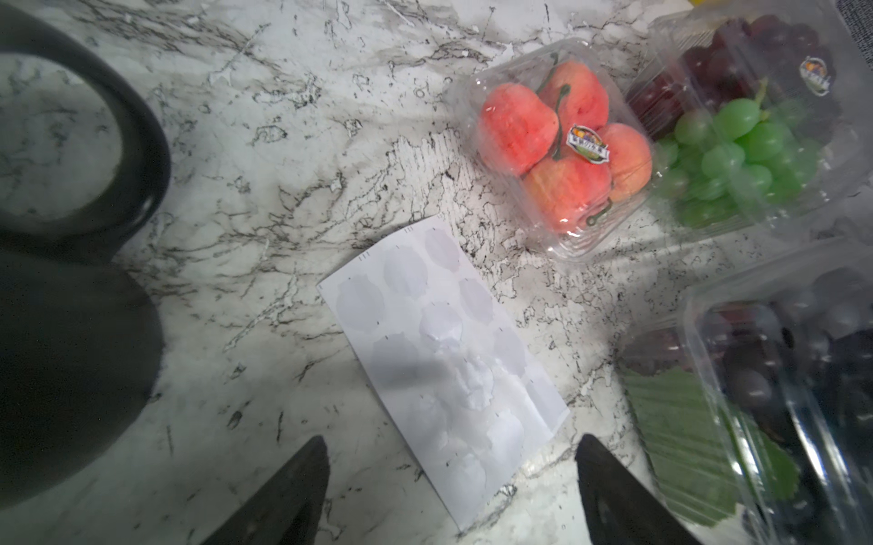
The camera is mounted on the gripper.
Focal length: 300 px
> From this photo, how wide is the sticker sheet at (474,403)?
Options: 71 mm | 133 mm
71 mm
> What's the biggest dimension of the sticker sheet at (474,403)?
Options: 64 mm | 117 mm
117 mm
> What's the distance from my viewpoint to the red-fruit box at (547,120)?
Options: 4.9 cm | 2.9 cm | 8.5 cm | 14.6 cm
14.6 cm
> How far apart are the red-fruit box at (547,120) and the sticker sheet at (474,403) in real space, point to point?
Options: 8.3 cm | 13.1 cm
13.1 cm
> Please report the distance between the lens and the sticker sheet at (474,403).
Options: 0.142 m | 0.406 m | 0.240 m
0.142 m
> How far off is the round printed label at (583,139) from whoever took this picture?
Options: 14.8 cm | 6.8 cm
14.8 cm
